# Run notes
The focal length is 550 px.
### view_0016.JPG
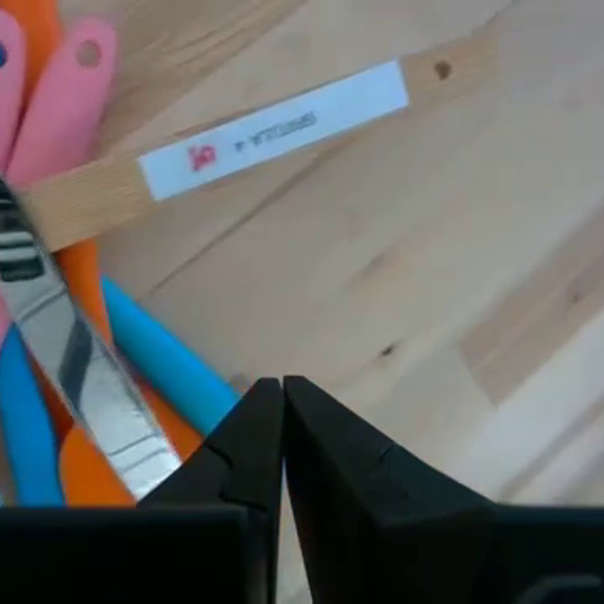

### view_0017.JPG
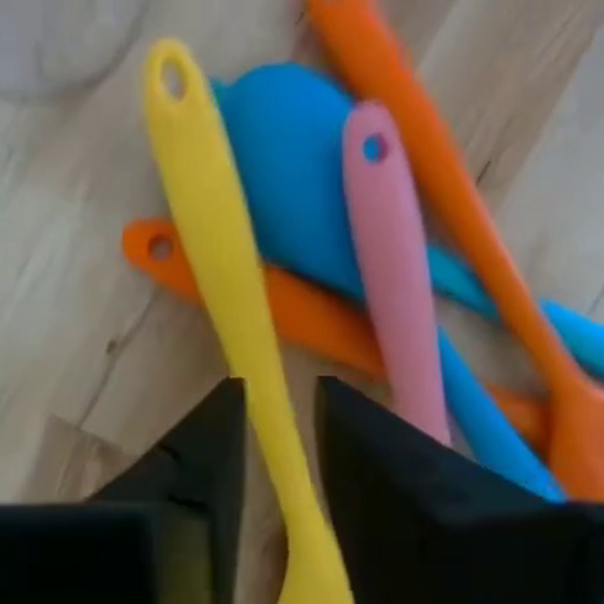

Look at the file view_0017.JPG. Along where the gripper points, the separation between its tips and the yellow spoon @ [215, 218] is 31mm.
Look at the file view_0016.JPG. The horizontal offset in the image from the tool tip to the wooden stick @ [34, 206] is 61mm to the left.
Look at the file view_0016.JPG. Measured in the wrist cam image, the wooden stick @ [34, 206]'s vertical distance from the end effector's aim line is 32mm up.
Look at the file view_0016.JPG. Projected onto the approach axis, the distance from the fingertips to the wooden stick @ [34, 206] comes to 43mm.
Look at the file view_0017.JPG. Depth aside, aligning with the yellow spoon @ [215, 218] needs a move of 15mm to the left and 31mm up.
